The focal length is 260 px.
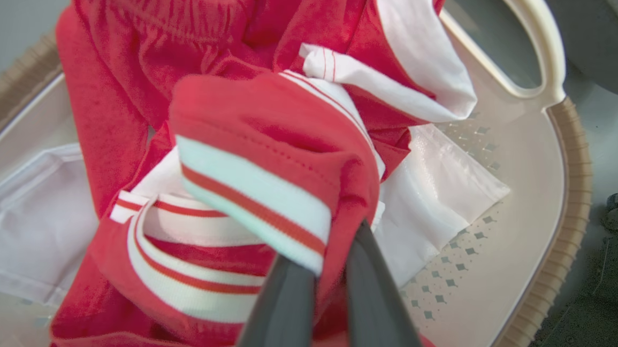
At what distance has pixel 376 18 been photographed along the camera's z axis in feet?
0.392

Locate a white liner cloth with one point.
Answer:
(27, 229)

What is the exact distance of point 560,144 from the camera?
131 mm

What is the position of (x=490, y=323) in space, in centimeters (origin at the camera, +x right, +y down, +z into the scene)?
(9.0, 7.5, 12.1)

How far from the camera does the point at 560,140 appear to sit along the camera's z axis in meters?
0.131

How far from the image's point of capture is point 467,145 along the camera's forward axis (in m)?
0.187

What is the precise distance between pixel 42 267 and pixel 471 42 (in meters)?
0.266

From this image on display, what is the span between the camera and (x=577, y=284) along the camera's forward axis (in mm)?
268

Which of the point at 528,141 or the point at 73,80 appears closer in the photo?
the point at 73,80

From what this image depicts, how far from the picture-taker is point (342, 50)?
0.133 metres

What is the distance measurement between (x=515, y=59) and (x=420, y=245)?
0.451 feet

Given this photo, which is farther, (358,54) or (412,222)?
(412,222)

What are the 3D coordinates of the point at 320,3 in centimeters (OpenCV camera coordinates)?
(0.6, -8.1, 12.1)

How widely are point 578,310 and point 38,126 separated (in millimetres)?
474

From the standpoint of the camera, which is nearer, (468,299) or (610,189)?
(468,299)

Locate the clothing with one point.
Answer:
[279,148]

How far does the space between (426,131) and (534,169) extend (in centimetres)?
7.5

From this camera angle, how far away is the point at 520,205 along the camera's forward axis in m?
0.147

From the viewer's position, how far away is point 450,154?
0.638 ft
